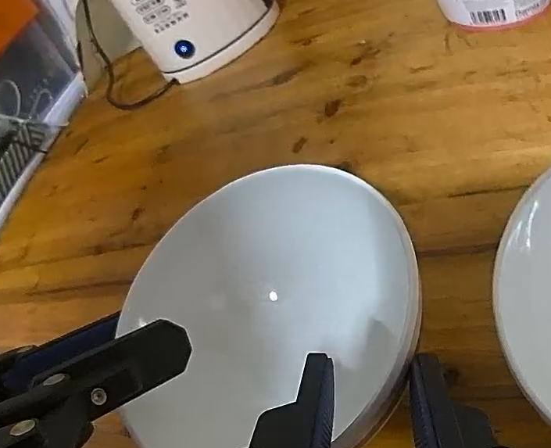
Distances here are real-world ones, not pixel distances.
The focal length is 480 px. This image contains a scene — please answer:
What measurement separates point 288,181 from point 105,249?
0.787 feet

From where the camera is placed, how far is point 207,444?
15.0 cm

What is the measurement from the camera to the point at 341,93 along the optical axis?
325 millimetres

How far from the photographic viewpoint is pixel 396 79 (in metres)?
0.306

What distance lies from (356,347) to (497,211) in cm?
10.7

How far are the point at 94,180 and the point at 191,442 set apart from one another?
350mm

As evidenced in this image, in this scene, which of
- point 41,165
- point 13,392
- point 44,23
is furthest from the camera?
point 44,23

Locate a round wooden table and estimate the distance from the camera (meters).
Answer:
(523,88), 0.245 meters

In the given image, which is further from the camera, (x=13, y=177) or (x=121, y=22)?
(x=121, y=22)

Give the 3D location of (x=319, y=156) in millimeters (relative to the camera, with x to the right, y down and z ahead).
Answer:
(26, -41, 294)

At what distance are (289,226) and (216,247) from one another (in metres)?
0.031

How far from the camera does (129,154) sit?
436 mm

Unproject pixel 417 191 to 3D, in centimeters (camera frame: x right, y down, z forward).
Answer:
(7.2, -1.7, 23.8)

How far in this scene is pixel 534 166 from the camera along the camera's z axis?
0.210 m

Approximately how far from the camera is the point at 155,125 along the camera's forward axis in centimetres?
44.4

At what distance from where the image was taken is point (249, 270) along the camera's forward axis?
0.184 meters

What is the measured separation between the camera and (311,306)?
6.80 inches

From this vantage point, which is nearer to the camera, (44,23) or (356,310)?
(356,310)
